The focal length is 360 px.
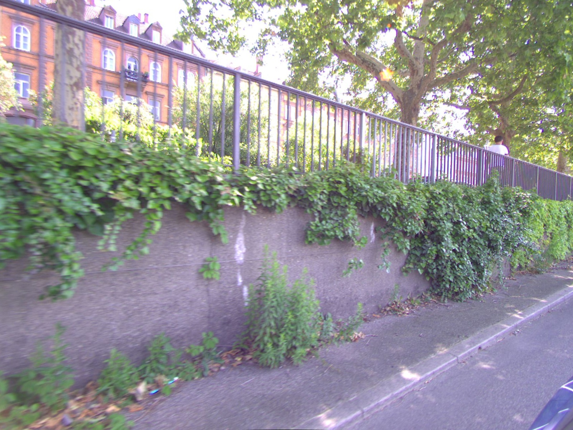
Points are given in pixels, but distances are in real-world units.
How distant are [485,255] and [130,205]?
5366 mm

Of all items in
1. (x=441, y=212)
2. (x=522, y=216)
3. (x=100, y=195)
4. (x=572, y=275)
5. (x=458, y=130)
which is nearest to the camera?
(x=100, y=195)

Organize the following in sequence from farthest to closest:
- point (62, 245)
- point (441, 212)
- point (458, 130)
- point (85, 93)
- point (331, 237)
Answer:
point (458, 130)
point (441, 212)
point (331, 237)
point (85, 93)
point (62, 245)

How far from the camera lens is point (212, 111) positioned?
129 inches

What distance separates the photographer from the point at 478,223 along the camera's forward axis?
18.7ft

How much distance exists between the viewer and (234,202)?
9.45 ft

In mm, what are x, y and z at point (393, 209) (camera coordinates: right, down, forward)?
(1433, -70, 4760)

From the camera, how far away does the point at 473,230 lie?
5.56m

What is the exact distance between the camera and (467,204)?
5.57 m

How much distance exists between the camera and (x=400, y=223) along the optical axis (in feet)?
15.4

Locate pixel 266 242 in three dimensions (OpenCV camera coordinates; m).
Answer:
(-0.20, 0.26, 3.58)

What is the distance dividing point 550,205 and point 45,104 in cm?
1135

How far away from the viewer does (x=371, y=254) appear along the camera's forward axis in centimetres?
472

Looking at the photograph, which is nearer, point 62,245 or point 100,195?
point 62,245

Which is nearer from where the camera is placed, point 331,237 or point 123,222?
point 123,222

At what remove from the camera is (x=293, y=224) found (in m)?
3.81

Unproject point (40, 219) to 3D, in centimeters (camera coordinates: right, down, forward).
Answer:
(-147, 2, 213)

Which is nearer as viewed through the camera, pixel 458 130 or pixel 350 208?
pixel 350 208

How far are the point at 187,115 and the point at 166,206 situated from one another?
91cm

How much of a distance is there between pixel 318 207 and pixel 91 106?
2.30 m

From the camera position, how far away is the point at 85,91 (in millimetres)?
2616

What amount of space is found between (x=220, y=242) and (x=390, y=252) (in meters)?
2.56

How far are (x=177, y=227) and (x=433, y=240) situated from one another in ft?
12.6
